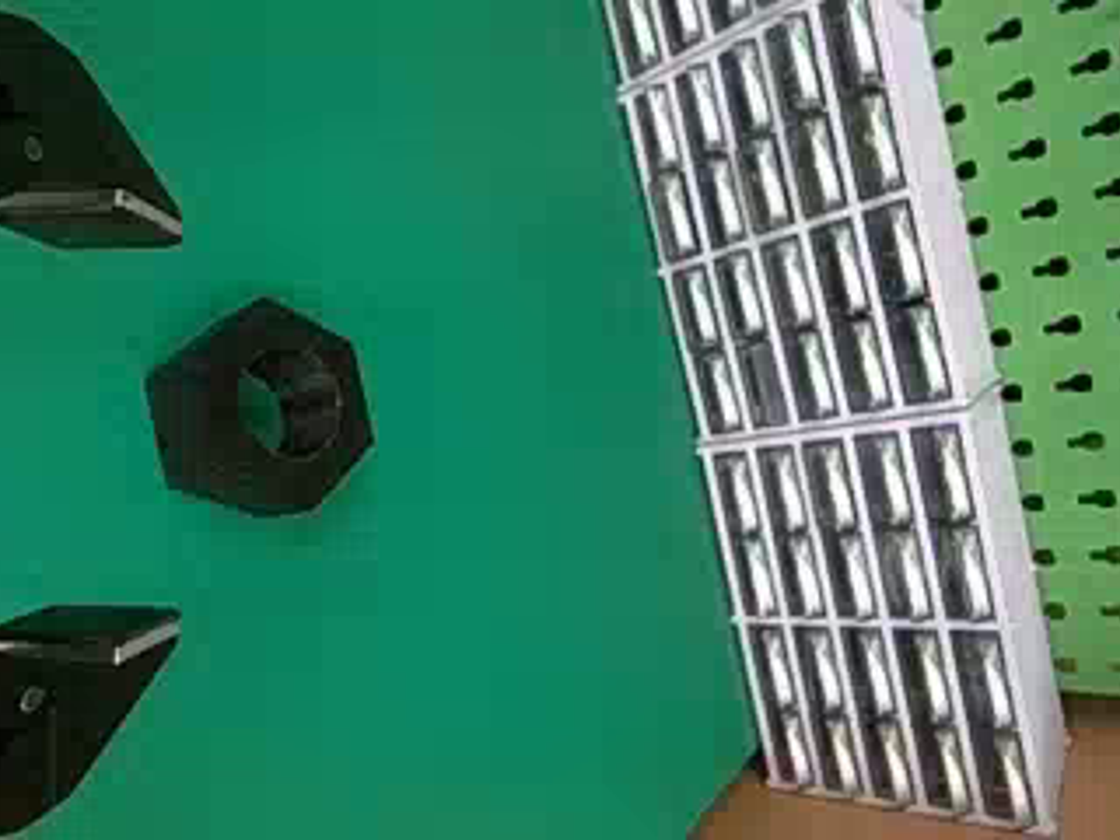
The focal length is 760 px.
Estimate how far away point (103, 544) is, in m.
0.316
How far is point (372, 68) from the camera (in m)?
0.467
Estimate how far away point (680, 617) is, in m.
0.638
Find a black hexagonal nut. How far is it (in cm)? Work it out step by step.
Position in the image: (271, 344)
Endpoints: (155, 432), (361, 388)
Size in the image = √((361 − 155)² + (432 − 388)²) = 211 px
Actual size ≈ 9.3 cm
Distance from the camera = focal length × actual size / size in the image = 760 × 9.3 / 211 = 33.5 cm
